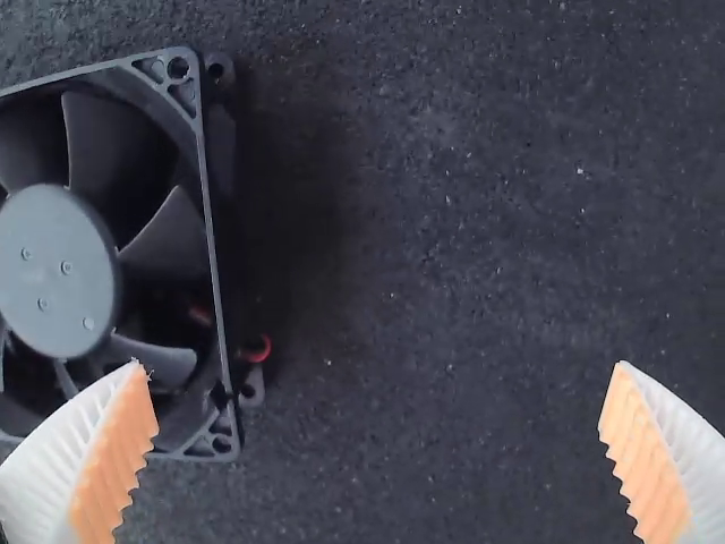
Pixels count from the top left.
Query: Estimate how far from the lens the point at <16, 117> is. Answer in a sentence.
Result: It's about 12.2 cm away.
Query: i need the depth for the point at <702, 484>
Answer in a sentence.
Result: The depth is 8.9 cm.
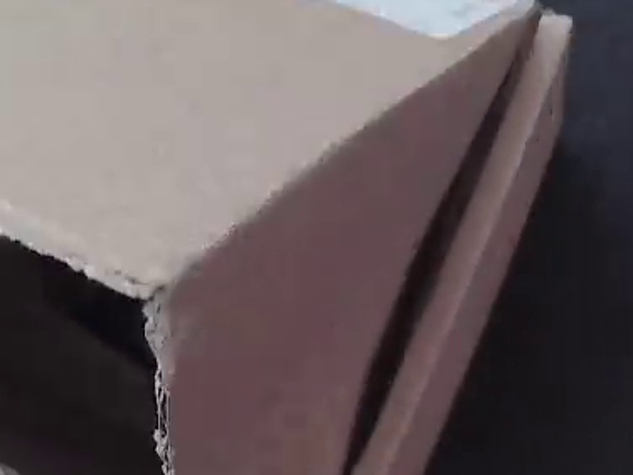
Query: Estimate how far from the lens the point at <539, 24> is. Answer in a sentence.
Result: It's about 16.7 cm away.
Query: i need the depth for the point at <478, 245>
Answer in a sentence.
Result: The depth is 16.5 cm.
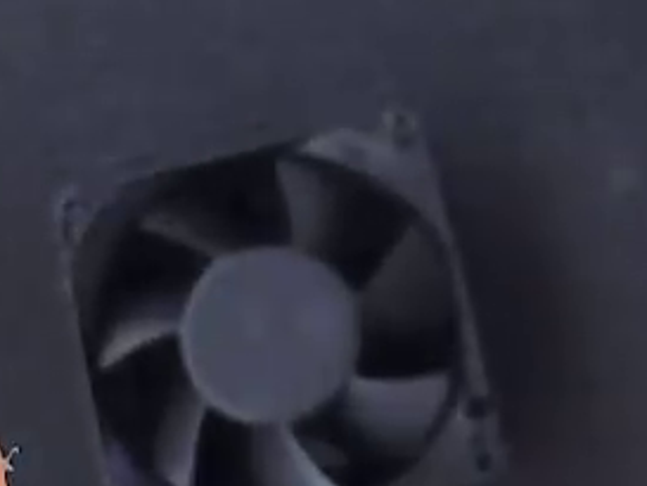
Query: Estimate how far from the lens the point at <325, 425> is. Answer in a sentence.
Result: It's about 30.3 cm away.
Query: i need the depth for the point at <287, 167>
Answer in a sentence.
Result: The depth is 31.8 cm.
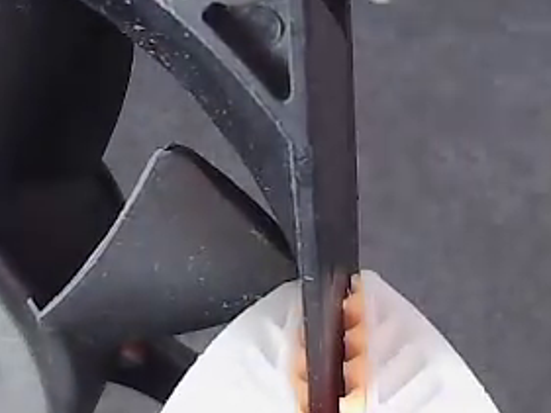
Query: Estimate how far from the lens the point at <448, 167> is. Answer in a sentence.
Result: It's about 28.5 cm away.
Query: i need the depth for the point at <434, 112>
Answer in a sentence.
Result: The depth is 28.3 cm.
